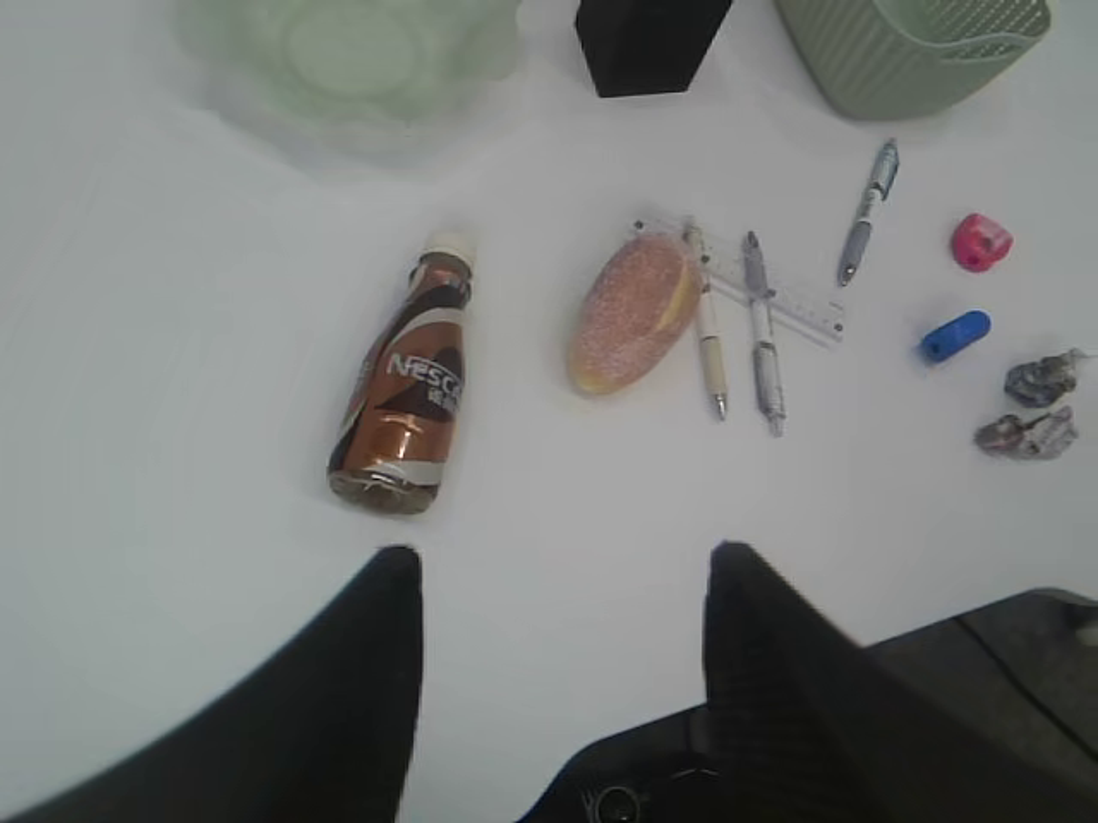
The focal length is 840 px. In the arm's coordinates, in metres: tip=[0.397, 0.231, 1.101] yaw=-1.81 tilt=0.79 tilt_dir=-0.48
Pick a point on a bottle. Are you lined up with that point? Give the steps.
Bottle: at (404, 403)
Where the gripper would land if it went straight down: (398, 699)
Error right in the picture ≈ -0.012 m
Error up in the picture ≈ 0.137 m
Picture right, in the arm's axes = (cos(yaw), sin(yaw)) = (cos(-1.81), sin(-1.81)) = (-0.237, -0.972)
Picture up, in the arm's axes = (-sin(yaw), cos(yaw)) = (0.972, -0.237)
Move = error right × picture right + error up × picture up = -0.012 × (-0.237, -0.972) + 0.137 × (0.972, -0.237) = (0.136, -0.021) m
Target = tip + move = (0.397, 0.231) + (0.136, -0.021) = (0.533, 0.210) m
Length of the move = √(0.136² + (-0.021)²) = 0.138 m
Lined up (within 0.02 m)? 0.138 ≥ 0.02, so no
